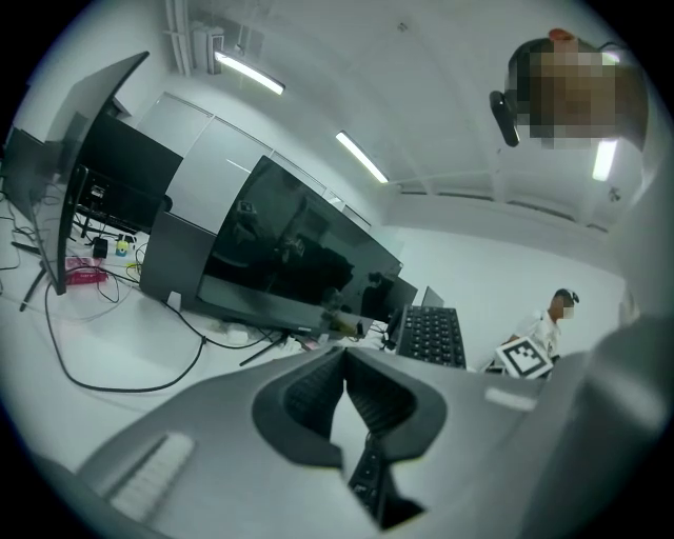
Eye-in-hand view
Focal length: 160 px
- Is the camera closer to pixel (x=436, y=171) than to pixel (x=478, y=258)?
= no
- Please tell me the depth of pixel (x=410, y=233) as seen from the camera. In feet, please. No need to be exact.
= 11
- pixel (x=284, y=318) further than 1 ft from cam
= yes
